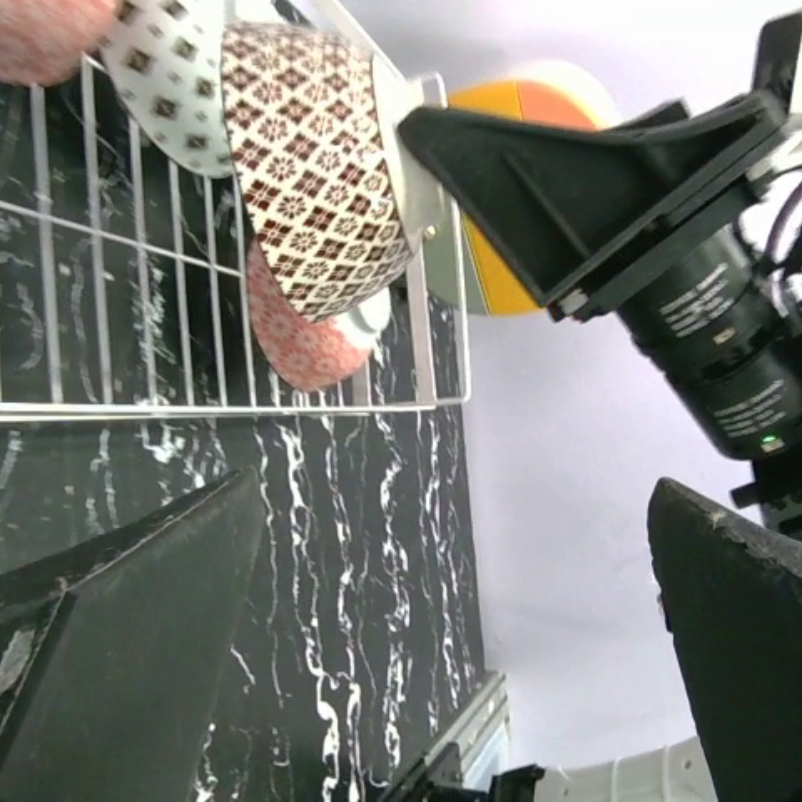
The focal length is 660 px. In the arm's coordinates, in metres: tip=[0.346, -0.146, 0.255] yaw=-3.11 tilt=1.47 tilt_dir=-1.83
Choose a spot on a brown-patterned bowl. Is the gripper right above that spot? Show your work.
Brown-patterned bowl: at (313, 107)
Spot straight below the gripper: left of the image
Gap right in the image ≈ -0.002 m
Gap up in the image ≈ 0.132 m
Image right, in the arm's axes = (cos(yaw), sin(yaw)) = (cos(-3.11), sin(-3.11)) = (-1.000, -0.032)
Image up, in the arm's axes = (-sin(yaw), cos(yaw)) = (0.032, -1.000)
Move = gap right * image right + gap up * image up = -0.002 * (-1.000, -0.032) + 0.132 * (0.032, -1.000) = (0.006, -0.132) m
New position = tip + move = (0.346, -0.146) + (0.006, -0.132) = (0.352, -0.278) m
Distance to move = sqrt(0.006^2 + (-0.132)^2) = 0.132 m
Lined up (within 0.02 m)? 0.132 >= 0.02, so no
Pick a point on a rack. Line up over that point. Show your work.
Rack: at (67, 366)
Spot straight below the gripper: left of the image
Gap right in the image ≈ 0.076 m
Gap up in the image ≈ 0.103 m
Image right, in the arm's axes = (cos(yaw), sin(yaw)) = (cos(-3.11), sin(-3.11)) = (-1.000, -0.032)
Image up, in the arm's axes = (-sin(yaw), cos(yaw)) = (0.032, -1.000)
Move = gap right * image right + gap up * image up = 0.076 * (-1.000, -0.032) + 0.103 * (0.032, -1.000) = (-0.073, -0.105) m
New position = tip + move = (0.346, -0.146) + (-0.073, -0.105) = (0.273, -0.251) m
Distance to move = sqrt((-0.073)^2 + (-0.105)^2) = 0.128 m
Lined up already (within 0.02 m)? 0.128 >= 0.02, so no
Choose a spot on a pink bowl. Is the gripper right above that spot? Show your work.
Pink bowl: at (313, 355)
Spot straight below the gripper: left of the image
Gap right in the image ≈ 0.179 m
Gap up in the image ≈ 0.146 m
Image right, in the arm's axes = (cos(yaw), sin(yaw)) = (cos(-3.11), sin(-3.11)) = (-1.000, -0.032)
Image up, in the arm's axes = (-sin(yaw), cos(yaw)) = (0.032, -1.000)
Move = gap right * image right + gap up * image up = 0.179 * (-1.000, -0.032) + 0.146 * (0.032, -1.000) = (-0.174, -0.152) m
New position = tip + move = (0.346, -0.146) + (-0.174, -0.152) = (0.172, -0.298) m
Distance to move = sqrt((-0.174)^2 + (-0.152)^2) = 0.231 m
Lined up (within 0.02 m)? 0.231 >= 0.02, so no
